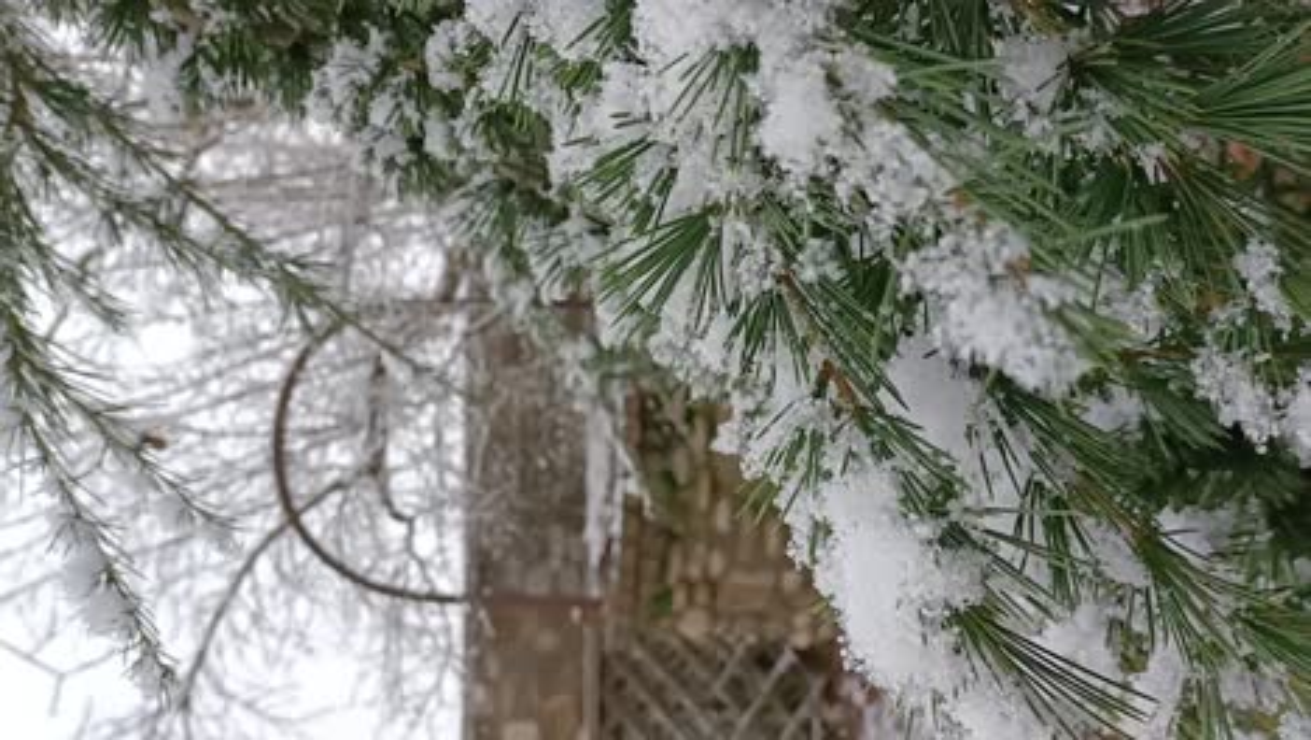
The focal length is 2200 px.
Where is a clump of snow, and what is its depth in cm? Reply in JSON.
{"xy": [995, 306], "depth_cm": 79.0}
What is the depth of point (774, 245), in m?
0.888
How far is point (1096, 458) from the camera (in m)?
0.960
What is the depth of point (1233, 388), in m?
0.973
